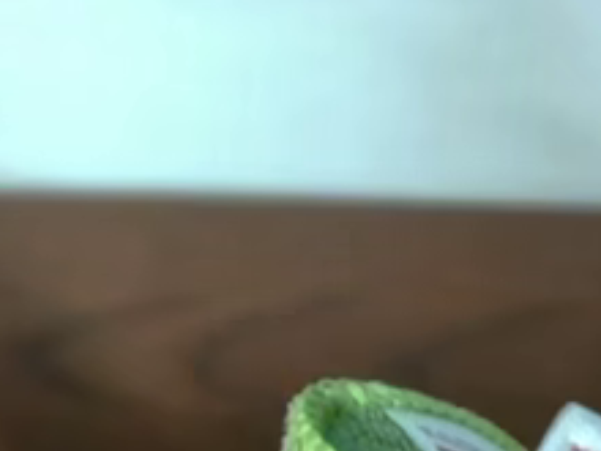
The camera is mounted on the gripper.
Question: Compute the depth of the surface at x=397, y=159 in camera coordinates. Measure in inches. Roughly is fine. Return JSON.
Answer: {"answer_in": 21}

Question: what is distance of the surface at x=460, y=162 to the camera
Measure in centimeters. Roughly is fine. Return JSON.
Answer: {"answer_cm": 52}

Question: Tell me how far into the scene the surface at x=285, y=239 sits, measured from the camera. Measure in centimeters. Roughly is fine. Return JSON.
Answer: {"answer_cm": 50}

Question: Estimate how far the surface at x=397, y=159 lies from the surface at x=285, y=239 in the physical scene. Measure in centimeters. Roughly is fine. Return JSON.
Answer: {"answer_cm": 8}

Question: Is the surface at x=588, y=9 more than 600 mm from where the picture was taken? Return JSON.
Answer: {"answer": false}

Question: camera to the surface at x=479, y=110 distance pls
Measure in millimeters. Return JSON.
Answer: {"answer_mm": 487}

